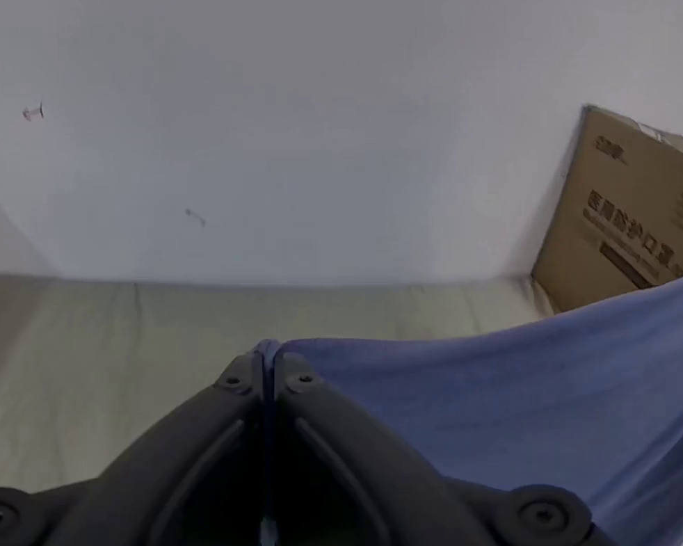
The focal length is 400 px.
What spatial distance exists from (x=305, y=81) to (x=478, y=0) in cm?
39.7

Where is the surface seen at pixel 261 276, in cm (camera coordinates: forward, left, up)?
(89.5, 18.0, -1.0)

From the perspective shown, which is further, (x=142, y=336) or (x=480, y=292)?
(x=480, y=292)

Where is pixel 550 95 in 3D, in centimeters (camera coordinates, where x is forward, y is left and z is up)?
(80.1, -51.3, 38.5)

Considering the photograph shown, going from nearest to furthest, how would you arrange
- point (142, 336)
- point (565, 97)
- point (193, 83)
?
point (193, 83) → point (142, 336) → point (565, 97)

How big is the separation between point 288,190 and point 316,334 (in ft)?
0.976

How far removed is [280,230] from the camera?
83.5 cm

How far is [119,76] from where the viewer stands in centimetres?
56.3

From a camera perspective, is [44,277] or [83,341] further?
[44,277]

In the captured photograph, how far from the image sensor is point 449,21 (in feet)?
2.133

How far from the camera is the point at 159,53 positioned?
56.0cm

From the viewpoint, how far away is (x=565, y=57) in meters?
0.752

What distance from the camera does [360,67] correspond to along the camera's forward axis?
0.668 metres

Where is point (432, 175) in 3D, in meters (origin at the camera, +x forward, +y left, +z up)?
(0.847, -0.204, 0.207)

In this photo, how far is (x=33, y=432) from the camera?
46.6cm

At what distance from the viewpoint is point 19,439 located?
1.469 feet

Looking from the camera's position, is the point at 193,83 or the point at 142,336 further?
the point at 142,336

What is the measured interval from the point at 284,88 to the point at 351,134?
0.163 m

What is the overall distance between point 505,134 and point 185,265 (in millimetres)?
785

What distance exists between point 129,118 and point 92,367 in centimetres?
46.8

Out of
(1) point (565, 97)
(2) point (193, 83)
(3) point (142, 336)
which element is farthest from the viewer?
(1) point (565, 97)

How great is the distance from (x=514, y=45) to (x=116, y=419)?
1.033 metres

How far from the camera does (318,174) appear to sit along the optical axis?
0.780 m
